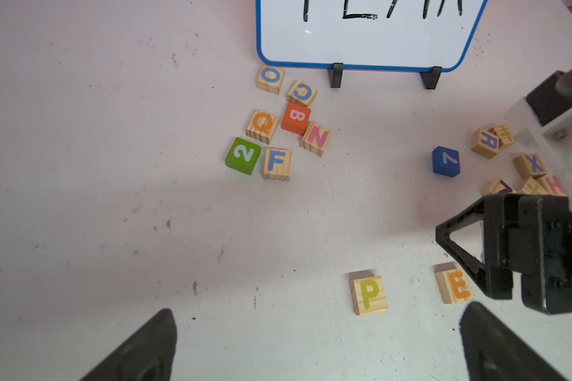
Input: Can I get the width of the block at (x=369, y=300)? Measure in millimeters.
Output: 32 millimeters
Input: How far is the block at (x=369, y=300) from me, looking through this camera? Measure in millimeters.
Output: 262 millimeters
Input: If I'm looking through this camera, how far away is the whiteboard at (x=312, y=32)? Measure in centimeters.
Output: 34 centimeters
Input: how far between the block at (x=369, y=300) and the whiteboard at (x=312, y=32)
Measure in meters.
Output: 0.29 meters
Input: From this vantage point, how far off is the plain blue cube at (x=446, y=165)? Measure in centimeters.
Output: 35 centimeters
